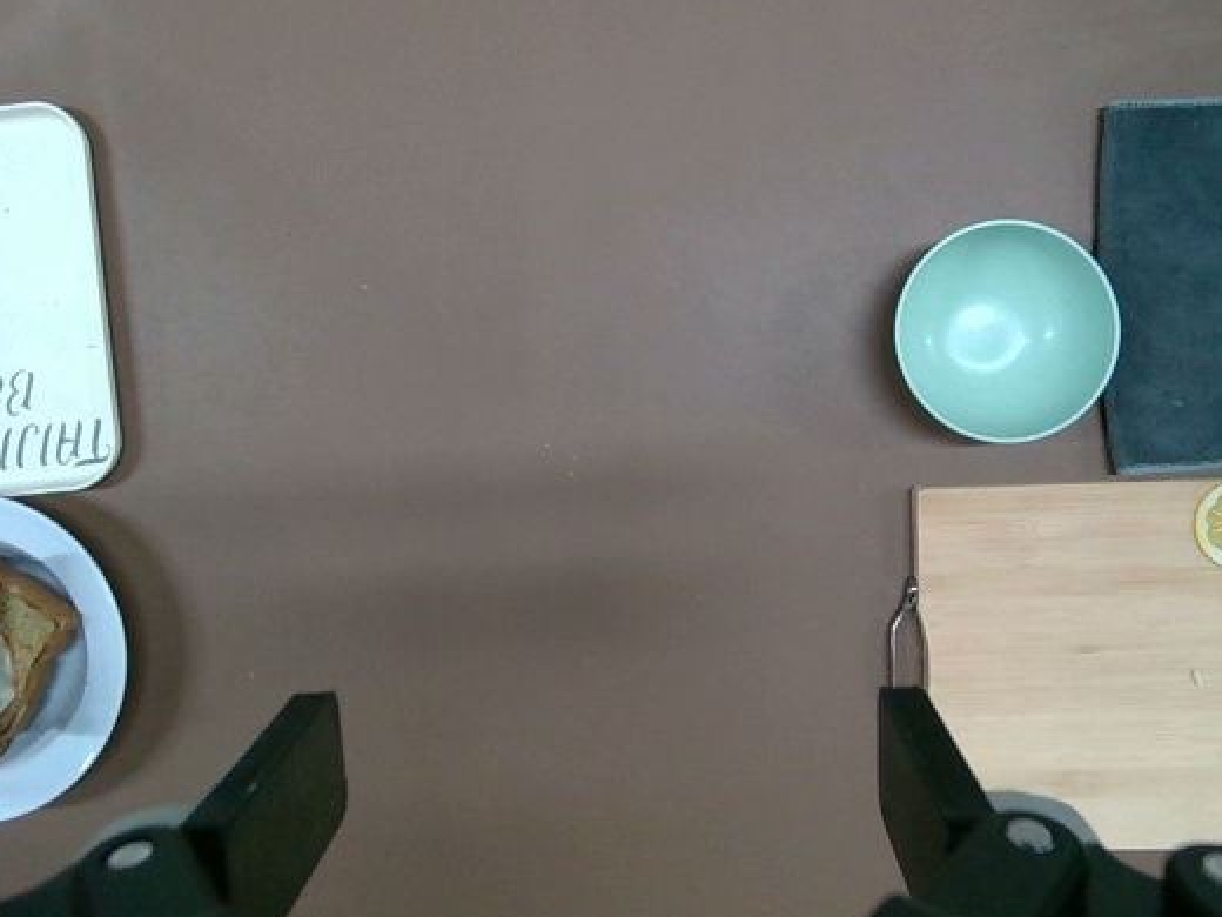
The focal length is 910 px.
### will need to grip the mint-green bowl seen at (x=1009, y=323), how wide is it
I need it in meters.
Approximately 0.131 m.

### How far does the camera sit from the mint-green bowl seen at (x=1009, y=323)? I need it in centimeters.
That's 57.9 cm.

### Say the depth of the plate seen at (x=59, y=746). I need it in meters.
The depth is 0.602 m.

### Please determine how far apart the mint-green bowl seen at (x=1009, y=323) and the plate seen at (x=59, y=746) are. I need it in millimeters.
Estimated: 685 mm.

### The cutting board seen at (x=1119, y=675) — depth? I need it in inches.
Estimated at 22.7 in.

